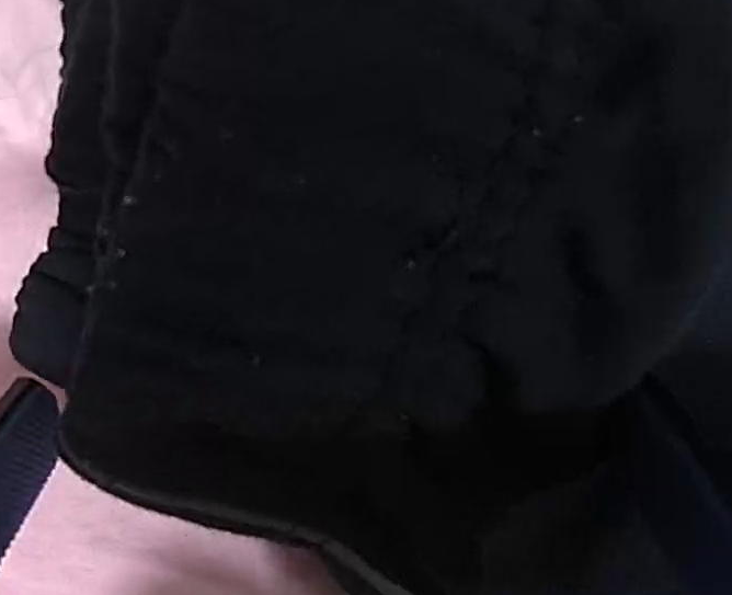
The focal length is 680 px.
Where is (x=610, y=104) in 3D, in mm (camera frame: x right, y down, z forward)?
(48, -36, 122)

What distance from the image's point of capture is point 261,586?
0.498ft

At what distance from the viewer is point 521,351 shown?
124 millimetres

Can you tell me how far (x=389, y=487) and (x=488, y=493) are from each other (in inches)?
0.76

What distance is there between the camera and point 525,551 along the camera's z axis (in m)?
0.130

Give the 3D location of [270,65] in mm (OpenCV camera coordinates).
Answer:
(-15, -37, 104)

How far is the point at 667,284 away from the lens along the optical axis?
0.121m

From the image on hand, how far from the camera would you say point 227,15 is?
4.01 inches

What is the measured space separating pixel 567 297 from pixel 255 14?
0.075m

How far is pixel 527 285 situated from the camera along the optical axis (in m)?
0.123

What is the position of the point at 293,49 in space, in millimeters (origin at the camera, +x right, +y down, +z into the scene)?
(-12, -40, 104)

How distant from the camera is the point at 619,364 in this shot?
4.87 inches

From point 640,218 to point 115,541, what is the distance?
5.43 inches

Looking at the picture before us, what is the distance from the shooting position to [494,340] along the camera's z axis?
124 millimetres

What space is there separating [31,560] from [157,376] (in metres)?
0.083

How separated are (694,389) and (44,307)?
0.139 m

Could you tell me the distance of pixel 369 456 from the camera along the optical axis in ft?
0.414
